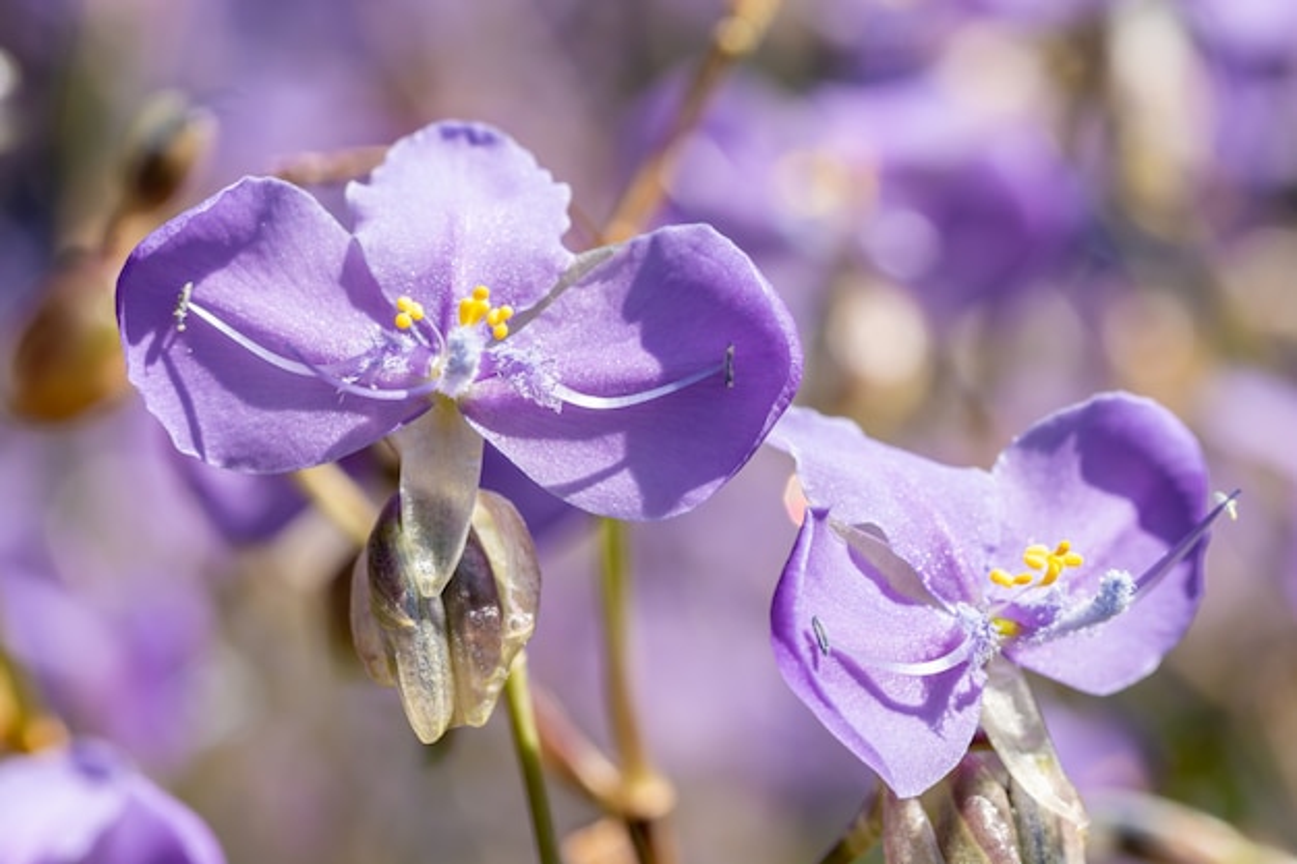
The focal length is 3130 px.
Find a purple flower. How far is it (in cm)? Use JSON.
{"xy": [454, 328], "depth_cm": 9.8}
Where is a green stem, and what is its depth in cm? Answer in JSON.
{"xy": [620, 653], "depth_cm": 11.7}
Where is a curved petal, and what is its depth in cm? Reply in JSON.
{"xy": [641, 355], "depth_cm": 9.7}
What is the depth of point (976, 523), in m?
0.101
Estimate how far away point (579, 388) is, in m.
0.098
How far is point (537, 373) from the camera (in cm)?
9.7
